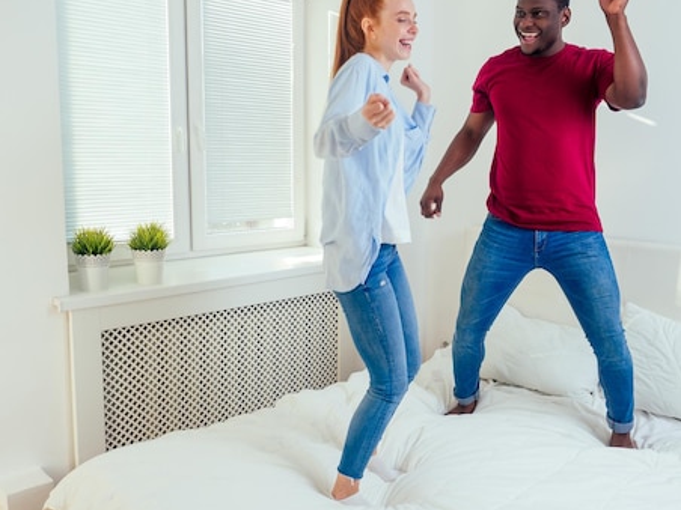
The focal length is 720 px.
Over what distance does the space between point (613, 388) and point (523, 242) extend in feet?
1.56

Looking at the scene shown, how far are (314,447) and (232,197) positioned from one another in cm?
127

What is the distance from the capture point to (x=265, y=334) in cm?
269

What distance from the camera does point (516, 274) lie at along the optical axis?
208 cm

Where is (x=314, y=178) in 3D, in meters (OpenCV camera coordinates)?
(-0.11, -0.33, 3.10)

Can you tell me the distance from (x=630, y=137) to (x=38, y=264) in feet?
6.52

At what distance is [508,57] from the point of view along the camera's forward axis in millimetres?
2052

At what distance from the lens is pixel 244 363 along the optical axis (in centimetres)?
264

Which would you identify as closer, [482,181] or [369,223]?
[369,223]

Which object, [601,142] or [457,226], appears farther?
[457,226]

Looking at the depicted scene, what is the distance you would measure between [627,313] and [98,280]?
5.65ft

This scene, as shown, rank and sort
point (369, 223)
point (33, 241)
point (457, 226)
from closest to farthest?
point (369, 223) < point (33, 241) < point (457, 226)

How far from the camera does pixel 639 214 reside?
2.48 metres

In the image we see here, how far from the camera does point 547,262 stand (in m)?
2.00

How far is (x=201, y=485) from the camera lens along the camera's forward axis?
1.70m

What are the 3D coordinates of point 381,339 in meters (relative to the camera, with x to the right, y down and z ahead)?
(0.10, 0.19, 1.65)

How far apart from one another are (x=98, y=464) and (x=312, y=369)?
112cm

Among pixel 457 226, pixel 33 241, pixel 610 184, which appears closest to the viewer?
pixel 33 241

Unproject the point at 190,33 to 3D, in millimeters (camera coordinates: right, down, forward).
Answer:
(-559, -829, 2688)

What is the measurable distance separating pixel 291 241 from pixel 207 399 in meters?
0.85

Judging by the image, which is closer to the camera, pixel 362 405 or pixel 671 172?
pixel 362 405

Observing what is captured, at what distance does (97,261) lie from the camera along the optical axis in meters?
2.26

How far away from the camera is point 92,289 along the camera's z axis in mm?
2276
